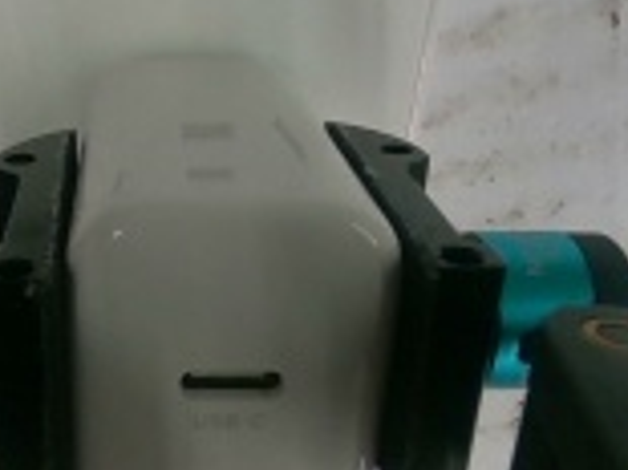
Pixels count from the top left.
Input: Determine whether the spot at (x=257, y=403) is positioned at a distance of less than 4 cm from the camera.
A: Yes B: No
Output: B
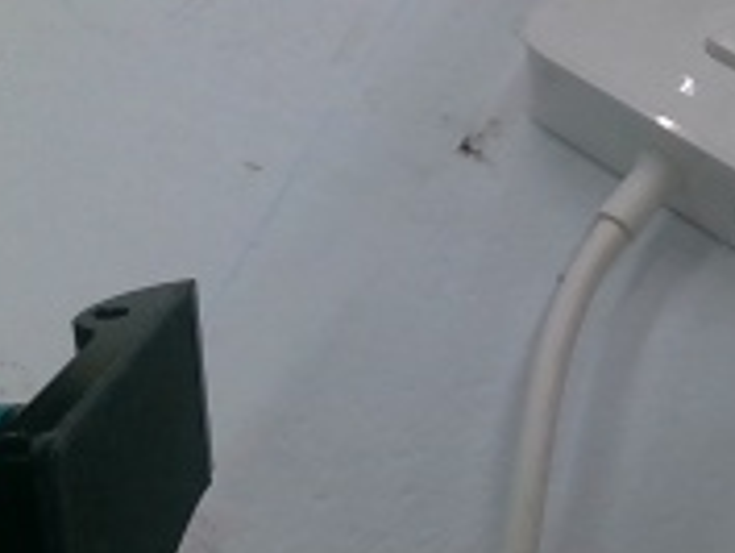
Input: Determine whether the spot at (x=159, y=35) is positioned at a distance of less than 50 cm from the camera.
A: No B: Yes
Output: B
